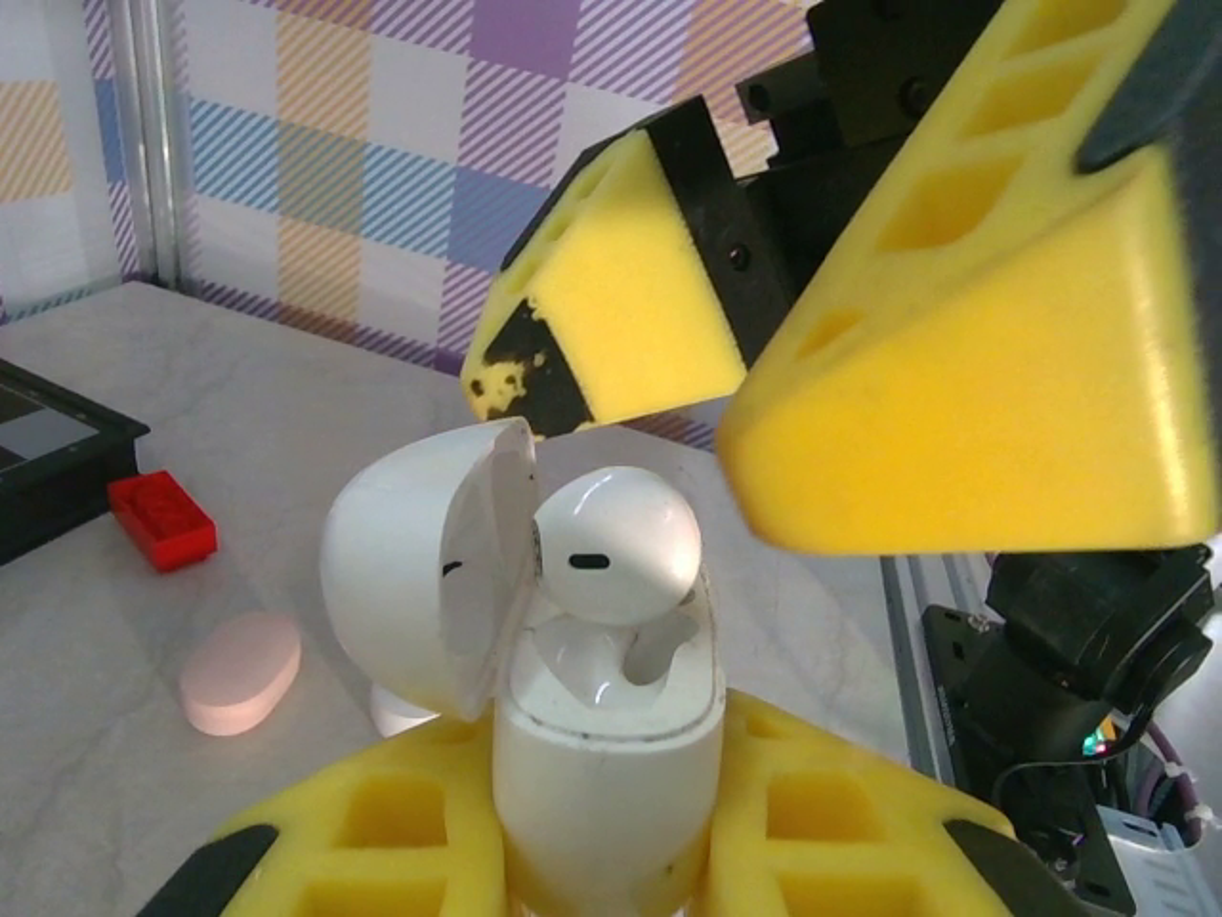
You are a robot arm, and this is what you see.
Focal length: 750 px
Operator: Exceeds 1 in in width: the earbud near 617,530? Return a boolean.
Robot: false
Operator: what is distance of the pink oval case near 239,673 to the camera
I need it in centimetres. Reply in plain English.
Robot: The range from the camera to the pink oval case near 239,673 is 33.1 cm.
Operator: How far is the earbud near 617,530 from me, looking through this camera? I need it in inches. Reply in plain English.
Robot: The estimated depth of the earbud near 617,530 from the camera is 2.7 in.
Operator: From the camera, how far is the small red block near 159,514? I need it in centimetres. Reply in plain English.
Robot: The distance between the lens and the small red block near 159,514 is 40.6 cm.
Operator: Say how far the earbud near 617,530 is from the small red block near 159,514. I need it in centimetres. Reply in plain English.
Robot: The estimated distance from the small red block near 159,514 to the earbud near 617,530 is 41.7 cm.
